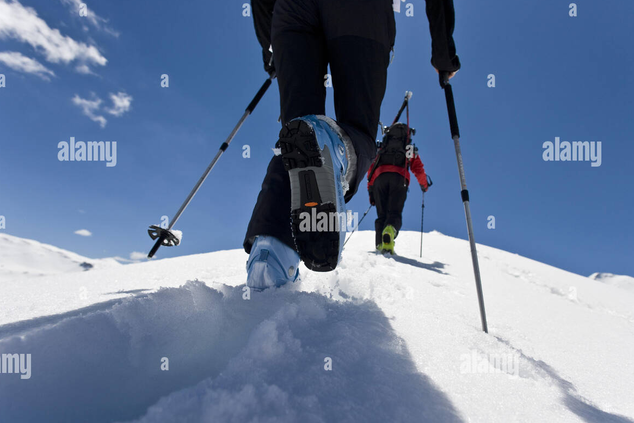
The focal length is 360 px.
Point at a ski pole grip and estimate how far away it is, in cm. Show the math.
Pixel: (451, 110)
Edges: (447, 82), (455, 138)
Apparent size = sqrt((455 - 447)^2 + (138 - 82)^2) = 57 px
True size ≈ 29.0 cm
Distance = focal length * true size / apparent size = 360 * 29.0 / 57 = 183.2 cm
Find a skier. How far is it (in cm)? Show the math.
Pixel: (394, 183)
Edges: (382, 252), (402, 123)
Apparent size = sqrt((402 - 382)^2 + (252 - 123)^2) = 131 px
True size ≈ 147.2 cm
Distance = focal length * true size / apparent size = 360 * 147.2 / 131 = 404.5 cm
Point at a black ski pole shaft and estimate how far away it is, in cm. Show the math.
Pixel: (465, 198)
Edges: (446, 81), (486, 332)
Apparent size = sqrt((486 - 446)^2 + (332 - 81)^2) = 254 px
True size ≈ 130.1 cm
Distance = focal length * true size / apparent size = 360 * 130.1 / 254 = 184.4 cm
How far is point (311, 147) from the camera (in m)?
1.205
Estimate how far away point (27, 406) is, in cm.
84.0
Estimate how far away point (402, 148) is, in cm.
415.0
